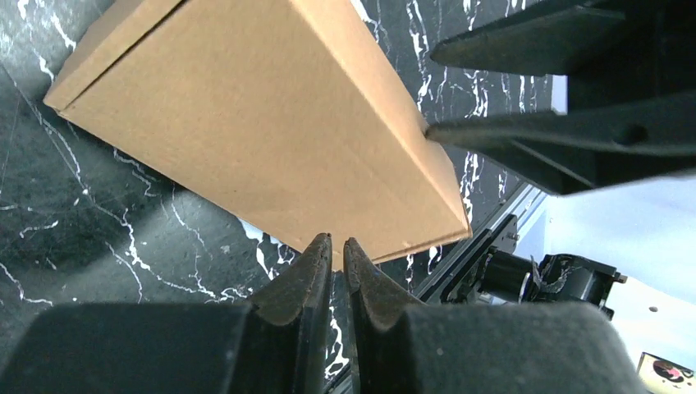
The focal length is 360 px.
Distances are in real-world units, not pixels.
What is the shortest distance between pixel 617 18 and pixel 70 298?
0.27 metres

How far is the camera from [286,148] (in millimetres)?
149

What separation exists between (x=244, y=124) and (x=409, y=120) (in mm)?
74

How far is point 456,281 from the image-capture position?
0.44 m

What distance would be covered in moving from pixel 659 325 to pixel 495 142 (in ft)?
1.13

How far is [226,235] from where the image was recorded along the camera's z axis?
21.0cm

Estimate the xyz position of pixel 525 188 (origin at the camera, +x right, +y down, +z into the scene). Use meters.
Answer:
(0.291, -0.019, 0.557)

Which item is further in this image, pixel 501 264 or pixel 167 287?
pixel 501 264

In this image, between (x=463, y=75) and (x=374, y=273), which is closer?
(x=374, y=273)

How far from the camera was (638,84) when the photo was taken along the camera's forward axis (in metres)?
0.15

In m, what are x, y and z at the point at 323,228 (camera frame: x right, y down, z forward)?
(-0.010, 0.016, 0.202)

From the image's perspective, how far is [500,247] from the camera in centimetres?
51.0

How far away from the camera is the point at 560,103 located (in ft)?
1.89

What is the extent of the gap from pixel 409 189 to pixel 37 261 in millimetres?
167

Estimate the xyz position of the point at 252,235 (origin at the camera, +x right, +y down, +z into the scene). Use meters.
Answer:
(-0.056, 0.022, 0.223)

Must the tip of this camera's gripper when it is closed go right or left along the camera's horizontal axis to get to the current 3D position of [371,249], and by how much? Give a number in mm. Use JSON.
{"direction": "right", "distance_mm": 21}

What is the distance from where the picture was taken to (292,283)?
0.09 m

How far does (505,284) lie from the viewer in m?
0.45

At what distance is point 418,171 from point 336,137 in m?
0.04

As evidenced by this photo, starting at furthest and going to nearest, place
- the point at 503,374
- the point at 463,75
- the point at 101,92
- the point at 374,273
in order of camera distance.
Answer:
the point at 463,75, the point at 101,92, the point at 374,273, the point at 503,374

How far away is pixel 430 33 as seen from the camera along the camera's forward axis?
0.30m

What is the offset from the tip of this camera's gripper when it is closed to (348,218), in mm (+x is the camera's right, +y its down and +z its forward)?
(6, -8, 44)

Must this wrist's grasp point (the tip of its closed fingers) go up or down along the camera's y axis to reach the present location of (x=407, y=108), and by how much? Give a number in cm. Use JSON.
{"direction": "up", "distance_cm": 6.1}

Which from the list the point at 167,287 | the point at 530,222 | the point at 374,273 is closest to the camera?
the point at 374,273

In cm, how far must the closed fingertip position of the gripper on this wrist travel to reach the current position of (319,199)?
3.6

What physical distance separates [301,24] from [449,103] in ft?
0.91
